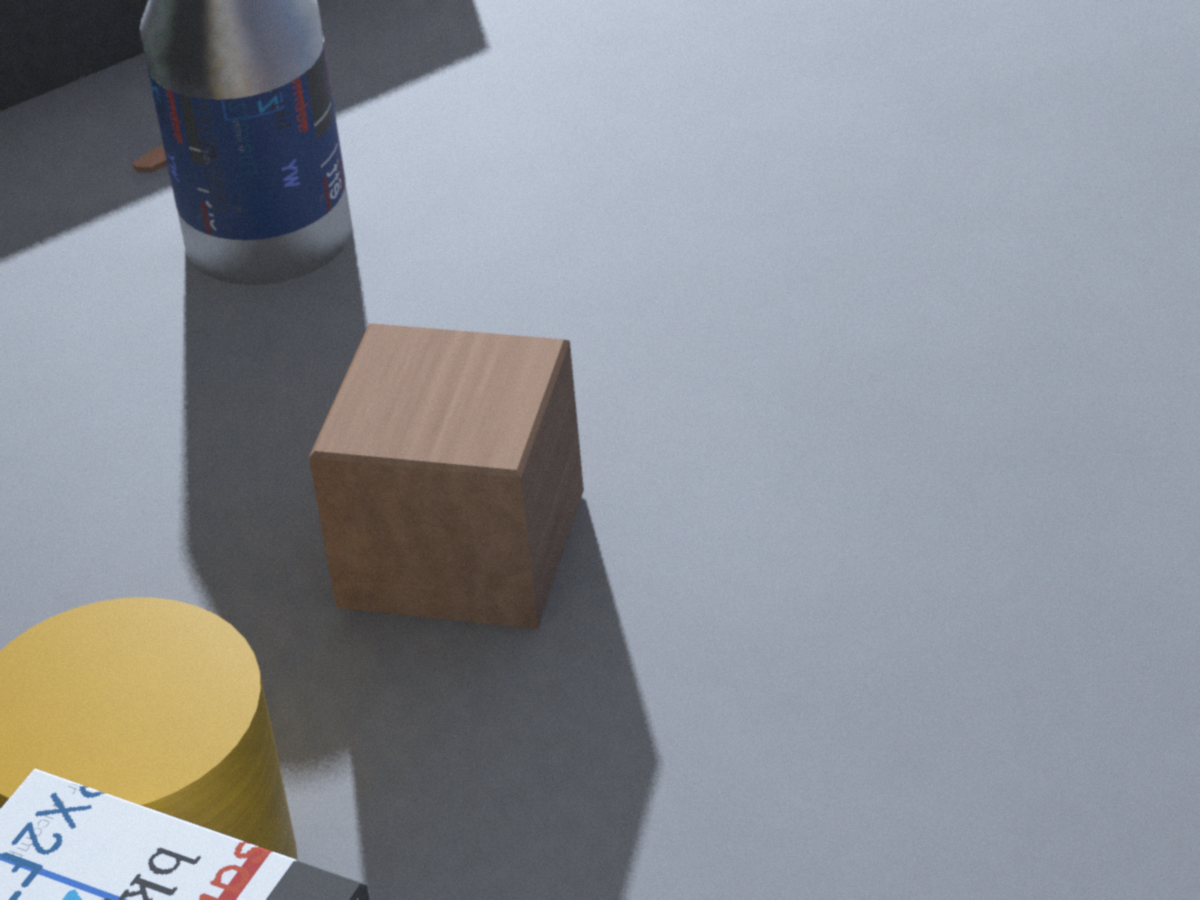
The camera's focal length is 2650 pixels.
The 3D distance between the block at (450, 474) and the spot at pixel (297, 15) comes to sixteen centimetres.
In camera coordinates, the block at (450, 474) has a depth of fifty-eight centimetres.
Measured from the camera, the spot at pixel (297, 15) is sixty-eight centimetres away.
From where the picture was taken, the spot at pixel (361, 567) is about sixty-one centimetres away.
